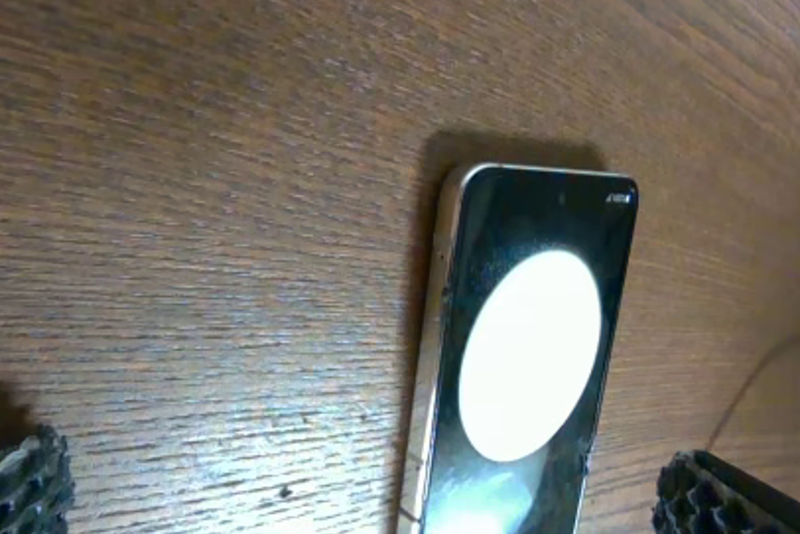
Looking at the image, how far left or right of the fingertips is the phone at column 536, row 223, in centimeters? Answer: 3.9 centimeters right.
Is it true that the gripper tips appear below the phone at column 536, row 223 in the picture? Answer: Yes.
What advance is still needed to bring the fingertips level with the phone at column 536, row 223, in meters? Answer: About 0.070 meters along the axis.
